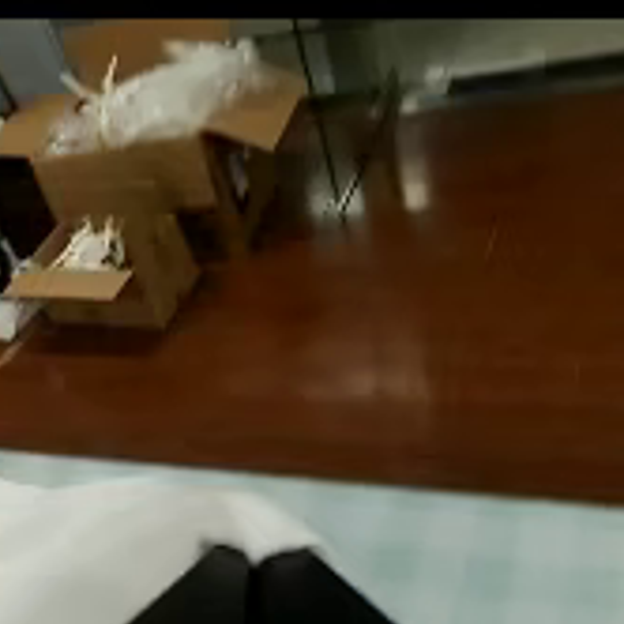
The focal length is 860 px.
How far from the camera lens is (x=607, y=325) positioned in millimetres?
1909

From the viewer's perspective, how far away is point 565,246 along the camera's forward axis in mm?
2150

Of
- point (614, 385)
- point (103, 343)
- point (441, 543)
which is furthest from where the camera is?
point (103, 343)

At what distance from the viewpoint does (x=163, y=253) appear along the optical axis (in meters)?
2.223

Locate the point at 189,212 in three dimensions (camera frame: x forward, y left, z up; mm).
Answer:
(2334, 330, 268)

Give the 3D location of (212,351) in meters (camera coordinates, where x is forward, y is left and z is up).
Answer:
(2.114, 0.245, -0.097)

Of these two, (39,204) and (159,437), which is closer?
(159,437)

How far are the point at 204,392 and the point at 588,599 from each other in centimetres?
143.6

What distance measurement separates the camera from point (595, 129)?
2.527 meters

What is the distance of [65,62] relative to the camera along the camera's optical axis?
2452 mm

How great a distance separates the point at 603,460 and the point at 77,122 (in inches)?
61.66

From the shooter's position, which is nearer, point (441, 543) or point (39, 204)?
point (441, 543)

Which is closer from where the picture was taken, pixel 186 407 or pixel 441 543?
pixel 441 543

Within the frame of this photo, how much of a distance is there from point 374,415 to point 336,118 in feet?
4.454

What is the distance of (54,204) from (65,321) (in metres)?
0.317

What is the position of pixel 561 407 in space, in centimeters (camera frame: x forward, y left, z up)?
(175.5, -49.8, -19.3)

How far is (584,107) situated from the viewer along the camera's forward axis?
103.58 inches

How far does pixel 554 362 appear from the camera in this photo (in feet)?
6.087

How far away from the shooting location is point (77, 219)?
234.8 cm

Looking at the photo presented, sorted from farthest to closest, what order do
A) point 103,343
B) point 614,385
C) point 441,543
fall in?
point 103,343, point 614,385, point 441,543

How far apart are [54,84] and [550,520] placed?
2.196 meters

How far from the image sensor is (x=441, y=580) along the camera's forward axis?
67.0cm

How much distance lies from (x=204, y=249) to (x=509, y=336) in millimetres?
916
